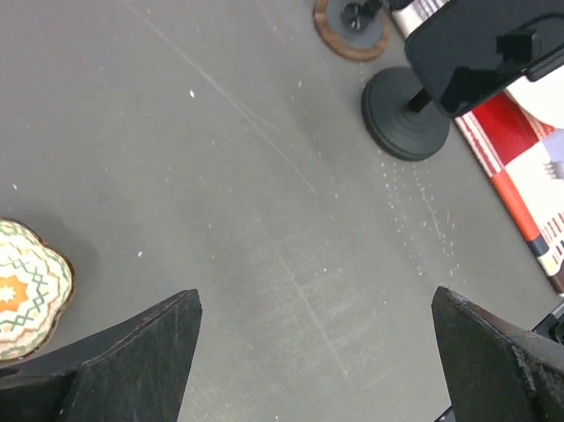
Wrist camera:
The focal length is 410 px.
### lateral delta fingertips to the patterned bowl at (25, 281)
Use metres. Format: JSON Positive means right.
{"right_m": -0.215}

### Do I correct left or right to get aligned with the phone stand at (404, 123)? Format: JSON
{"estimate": "right"}

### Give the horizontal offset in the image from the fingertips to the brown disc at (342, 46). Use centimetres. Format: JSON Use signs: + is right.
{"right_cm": 2.9}

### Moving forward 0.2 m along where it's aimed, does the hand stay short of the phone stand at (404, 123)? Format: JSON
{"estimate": true}

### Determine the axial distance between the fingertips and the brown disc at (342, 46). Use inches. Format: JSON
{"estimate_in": 14.8}

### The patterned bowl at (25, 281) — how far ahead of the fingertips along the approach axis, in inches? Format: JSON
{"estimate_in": 3.5}

